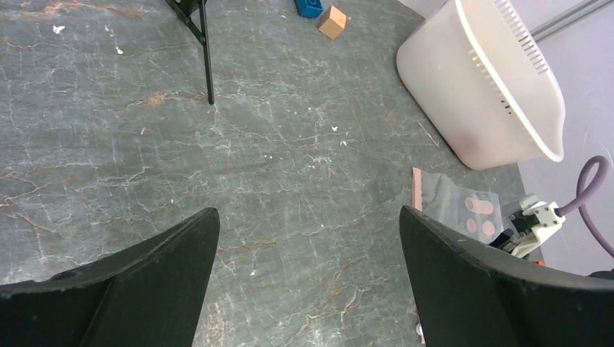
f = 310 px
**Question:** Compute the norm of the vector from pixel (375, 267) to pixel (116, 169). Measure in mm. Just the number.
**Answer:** 318

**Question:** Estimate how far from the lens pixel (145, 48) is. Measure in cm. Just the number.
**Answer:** 31.9

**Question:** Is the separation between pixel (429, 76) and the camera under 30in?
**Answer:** Yes.

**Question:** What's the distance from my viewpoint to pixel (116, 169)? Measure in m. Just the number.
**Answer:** 0.273

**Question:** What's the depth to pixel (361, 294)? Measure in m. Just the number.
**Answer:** 0.388

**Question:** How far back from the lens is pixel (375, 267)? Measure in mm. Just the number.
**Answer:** 413

